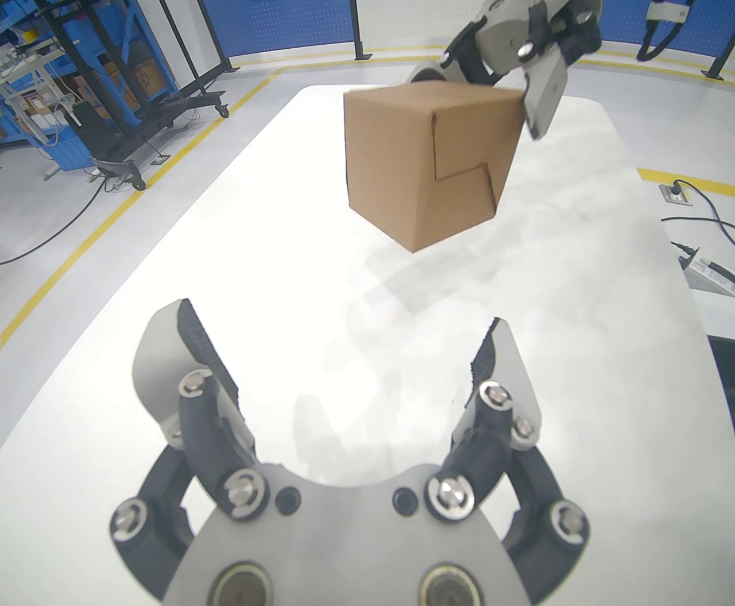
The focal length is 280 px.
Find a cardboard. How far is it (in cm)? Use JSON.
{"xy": [429, 152], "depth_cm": 14.1}
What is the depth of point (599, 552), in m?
0.148
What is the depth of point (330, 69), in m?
2.508
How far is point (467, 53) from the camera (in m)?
0.186
